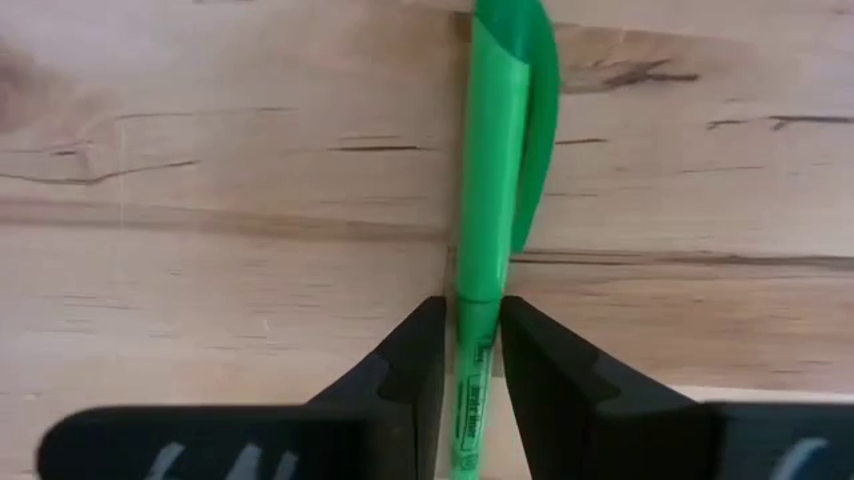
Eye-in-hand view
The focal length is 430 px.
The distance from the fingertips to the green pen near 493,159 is 1.7 inches.
